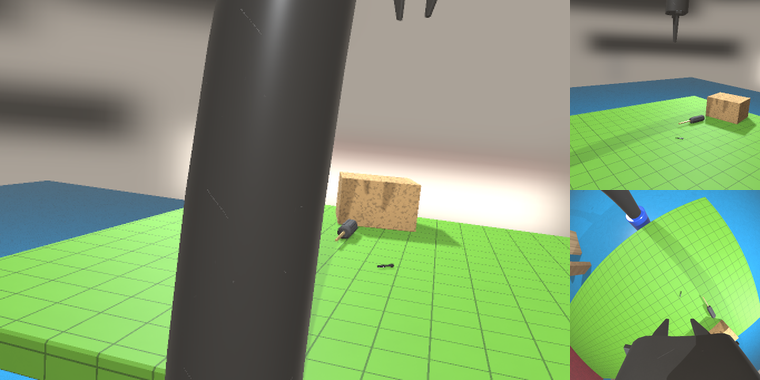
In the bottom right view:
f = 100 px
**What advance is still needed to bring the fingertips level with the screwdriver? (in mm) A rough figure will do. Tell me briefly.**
Still 252 millimetres.

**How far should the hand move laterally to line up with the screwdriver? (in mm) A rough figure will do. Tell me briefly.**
149 millimetres right or so.

